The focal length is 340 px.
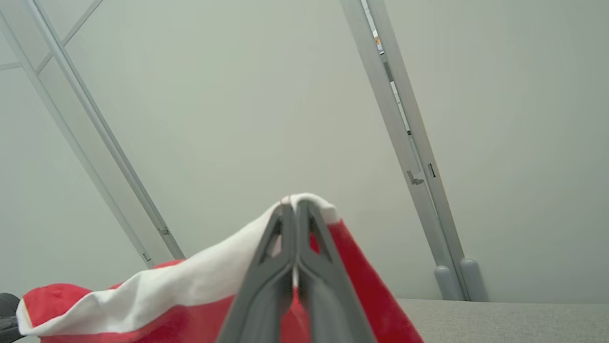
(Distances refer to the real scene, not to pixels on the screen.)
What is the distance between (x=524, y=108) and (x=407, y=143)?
21.0cm

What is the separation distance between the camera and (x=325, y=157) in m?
0.829

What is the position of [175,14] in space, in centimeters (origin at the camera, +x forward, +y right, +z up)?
(84.1, -32.4, 39.5)

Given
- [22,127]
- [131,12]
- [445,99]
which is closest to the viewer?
[445,99]

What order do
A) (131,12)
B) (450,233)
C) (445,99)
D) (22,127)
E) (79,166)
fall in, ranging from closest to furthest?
(445,99) → (450,233) → (131,12) → (22,127) → (79,166)

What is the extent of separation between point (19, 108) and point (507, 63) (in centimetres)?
132.9

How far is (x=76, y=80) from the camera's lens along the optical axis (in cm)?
111.1

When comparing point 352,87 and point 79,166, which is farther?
point 79,166

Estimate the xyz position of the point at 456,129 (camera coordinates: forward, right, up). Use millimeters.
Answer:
(682, 298, 82)

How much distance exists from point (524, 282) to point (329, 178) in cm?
48.3

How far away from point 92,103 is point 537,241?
133.7cm

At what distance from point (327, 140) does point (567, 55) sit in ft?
1.494

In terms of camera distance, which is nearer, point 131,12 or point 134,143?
point 131,12

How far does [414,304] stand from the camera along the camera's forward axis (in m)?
0.555

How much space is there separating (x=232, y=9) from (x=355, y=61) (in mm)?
309

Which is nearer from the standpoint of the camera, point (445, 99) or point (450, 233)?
point (445, 99)

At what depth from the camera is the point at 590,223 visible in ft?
2.092

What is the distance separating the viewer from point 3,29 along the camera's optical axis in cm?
102.6

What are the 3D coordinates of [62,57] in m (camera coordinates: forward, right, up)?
(1.083, -0.806, 0.381)

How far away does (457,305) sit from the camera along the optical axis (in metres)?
0.514

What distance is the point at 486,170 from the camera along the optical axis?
68.8 cm

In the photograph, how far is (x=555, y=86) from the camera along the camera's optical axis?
22.84 inches

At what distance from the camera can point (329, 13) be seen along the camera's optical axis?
2.253 feet
